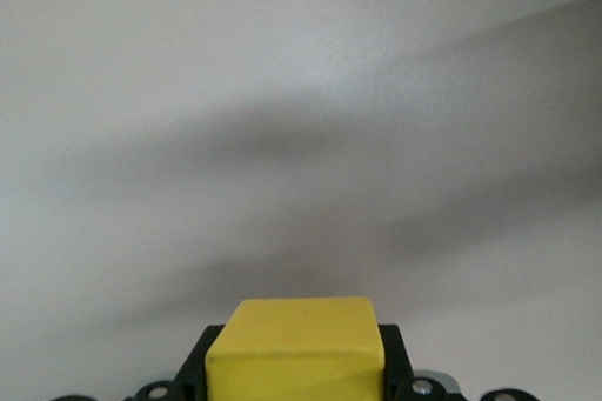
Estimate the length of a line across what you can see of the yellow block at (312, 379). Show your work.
Real span: about 4.8 cm
Endpoints: (207, 379), (382, 379)
Span in pixels = 382 - 207 = 175 px
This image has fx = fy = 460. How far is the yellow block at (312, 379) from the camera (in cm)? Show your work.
Depth = focal length * real span / span in pixels = 460 * 4.8 / 175 = 12.6 cm
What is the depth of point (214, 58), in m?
0.235
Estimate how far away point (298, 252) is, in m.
0.250
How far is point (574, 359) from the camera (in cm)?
26.0
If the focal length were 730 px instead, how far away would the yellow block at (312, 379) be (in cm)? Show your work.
Depth = focal length * real span / span in pixels = 730 * 4.8 / 175 = 20.0 cm
